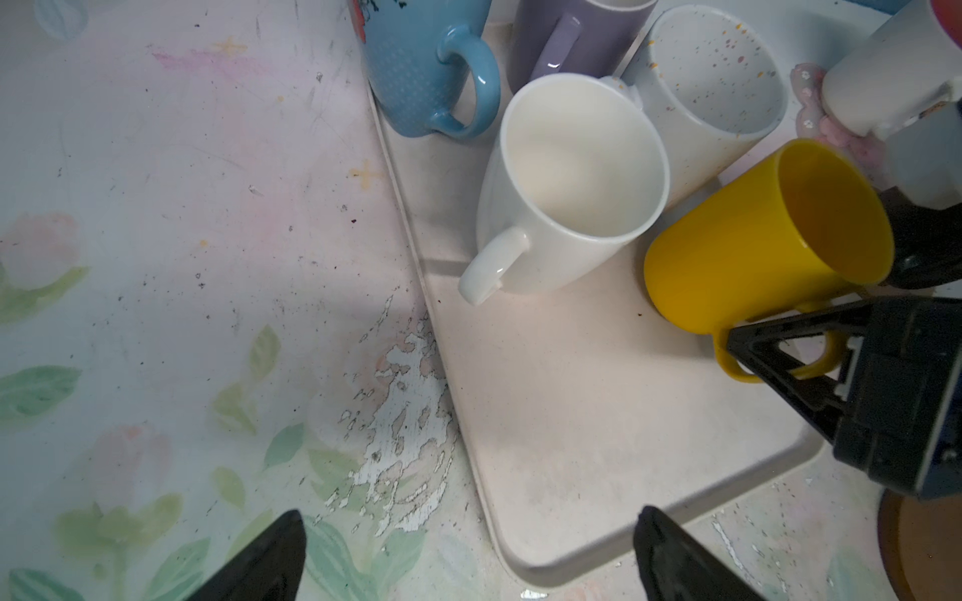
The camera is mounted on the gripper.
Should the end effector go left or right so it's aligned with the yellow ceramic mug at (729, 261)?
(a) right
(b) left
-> a
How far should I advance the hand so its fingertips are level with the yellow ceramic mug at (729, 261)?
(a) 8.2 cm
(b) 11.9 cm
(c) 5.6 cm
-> b
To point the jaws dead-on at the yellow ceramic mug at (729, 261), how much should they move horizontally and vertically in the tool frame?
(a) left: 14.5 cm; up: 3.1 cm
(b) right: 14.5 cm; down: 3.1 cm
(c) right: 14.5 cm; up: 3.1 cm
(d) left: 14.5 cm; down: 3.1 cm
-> c
